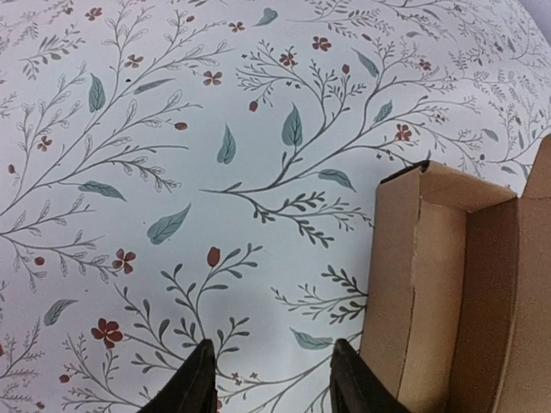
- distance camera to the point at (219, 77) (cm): 18.9
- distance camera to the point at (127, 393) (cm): 13.8
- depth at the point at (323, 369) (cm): 16.2
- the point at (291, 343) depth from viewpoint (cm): 16.2
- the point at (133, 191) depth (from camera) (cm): 16.5
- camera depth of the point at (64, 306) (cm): 14.2
